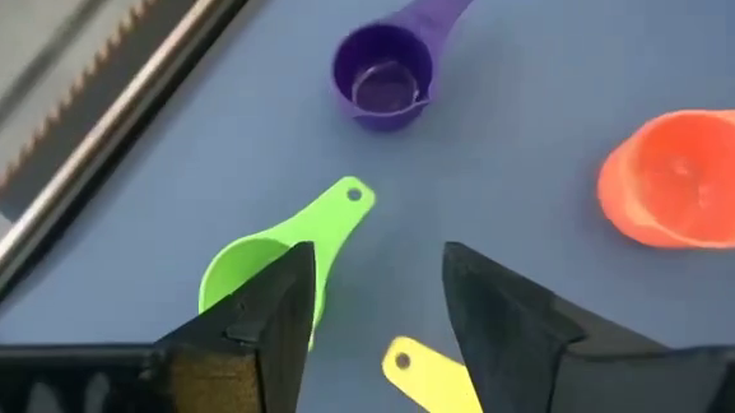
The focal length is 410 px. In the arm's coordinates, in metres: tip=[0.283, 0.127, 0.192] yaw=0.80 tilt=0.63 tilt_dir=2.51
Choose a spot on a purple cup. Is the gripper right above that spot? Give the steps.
Purple cup: pixel (380, 69)
Where the gripper would land: (386, 289)
Offset right in the image ≈ 0.000 m
Offset up in the image ≈ 0.175 m
Image right, in the arm's axes = (cos(yaw), sin(yaw)) = (cos(0.80), sin(0.80)) = (0.697, 0.717)
Image up, in the arm's axes = (-sin(yaw), cos(yaw)) = (-0.717, 0.697)
Move = offset right × image right + offset up × image up = 0.000 × (0.697, 0.717) + 0.175 × (-0.717, 0.697) = (-0.125, 0.122) m
New position = tip + move = (0.283, 0.127) + (-0.125, 0.122) = (0.158, 0.249) m
Distance to move = √((-0.125)² + 0.122²) = 0.175 m
Lined up (within 0.02 m)? 0.175 ≥ 0.02, so no
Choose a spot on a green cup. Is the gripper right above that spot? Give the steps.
Green cup: pixel (231, 268)
Where the gripper would land: (386, 289)
Offset right in the image ≈ -0.110 m
Offset up in the image ≈ 0.014 m
Image right, in the arm's axes = (cos(yaw), sin(yaw)) = (cos(0.80), sin(0.80)) = (0.697, 0.717)
Image up, in the arm's axes = (-sin(yaw), cos(yaw)) = (-0.717, 0.697)
Move = offset right × image right + offset up × image up = -0.110 × (0.697, 0.717) + 0.014 × (-0.717, 0.697) = (-0.087, -0.069) m
New position = tip + move = (0.283, 0.127) + (-0.087, -0.069) = (0.196, 0.058) m
Distance to move = √((-0.087)² + (-0.069)²) = 0.111 m
Lined up (within 0.02 m)? 0.111 ≥ 0.02, so no
